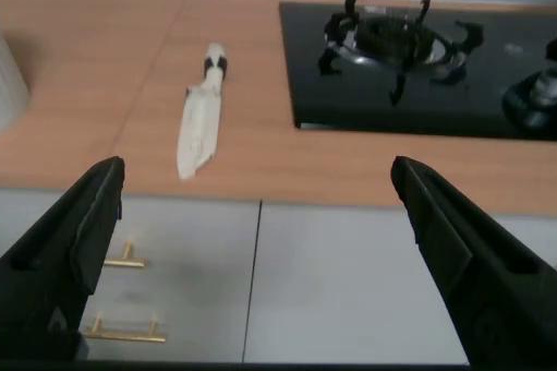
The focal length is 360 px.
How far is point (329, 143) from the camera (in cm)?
35.7
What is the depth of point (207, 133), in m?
0.34
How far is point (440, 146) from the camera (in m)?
0.37
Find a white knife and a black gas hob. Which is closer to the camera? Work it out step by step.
White knife: pixel (200, 115), depth ≈ 35.0 cm
Black gas hob: pixel (461, 97), depth ≈ 41.7 cm
Comparison: 35.0 < 41.7
Closer: white knife
